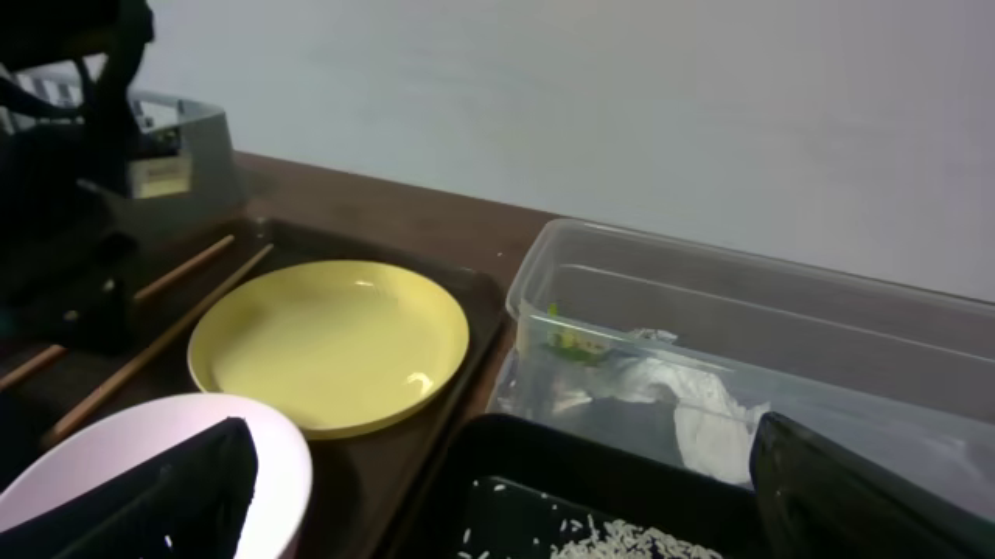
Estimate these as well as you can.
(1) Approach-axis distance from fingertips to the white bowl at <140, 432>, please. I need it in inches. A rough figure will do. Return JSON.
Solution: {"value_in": 4}
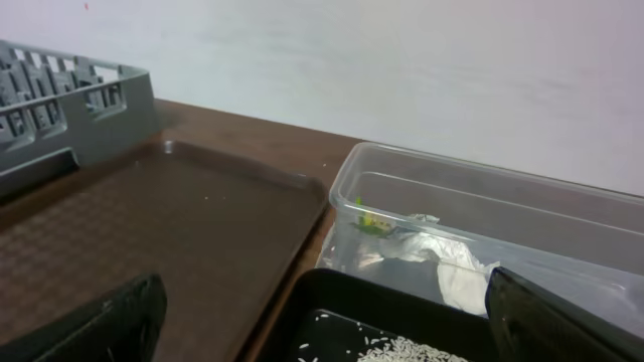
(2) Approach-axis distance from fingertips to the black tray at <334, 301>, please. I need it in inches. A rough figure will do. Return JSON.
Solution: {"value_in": 5}
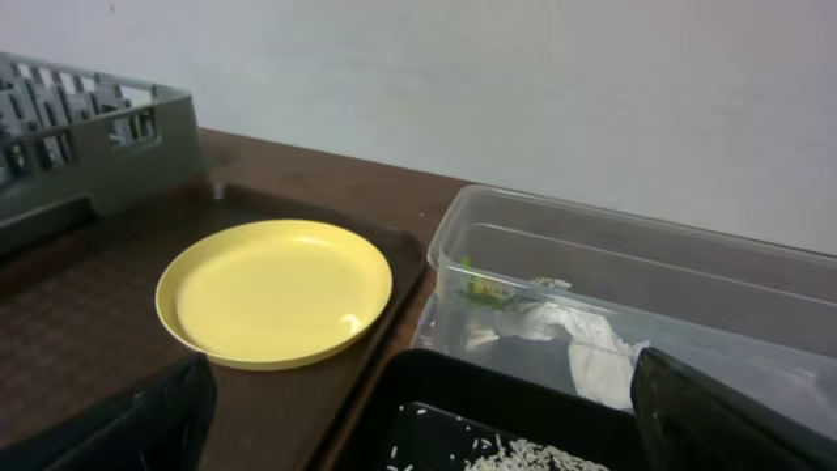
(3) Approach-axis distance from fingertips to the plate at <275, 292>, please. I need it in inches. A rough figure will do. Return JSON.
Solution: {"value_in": 9}
